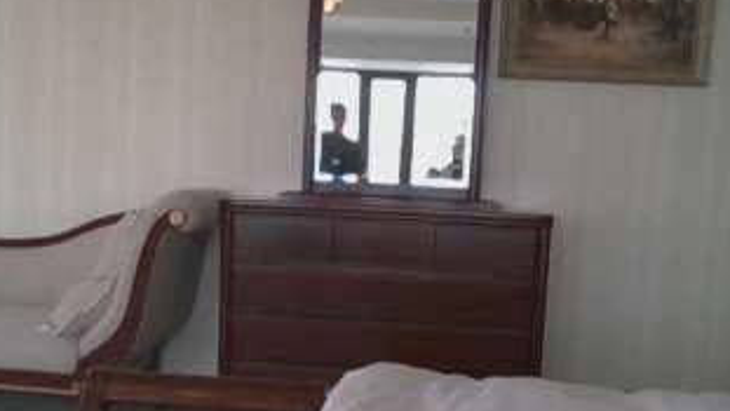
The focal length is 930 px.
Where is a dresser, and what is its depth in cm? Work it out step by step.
Pixel: (339, 283)
Opposite edges: (224, 286), (545, 286)
Size in the image = 545 - 224 = 321 px
Real size: about 111.9 cm
Depth = focal length * real size / size in the image = 930 * 111.9 / 321 = 324.2 cm
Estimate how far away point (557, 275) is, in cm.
367.6
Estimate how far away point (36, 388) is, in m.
3.08
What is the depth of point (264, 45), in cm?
360.2
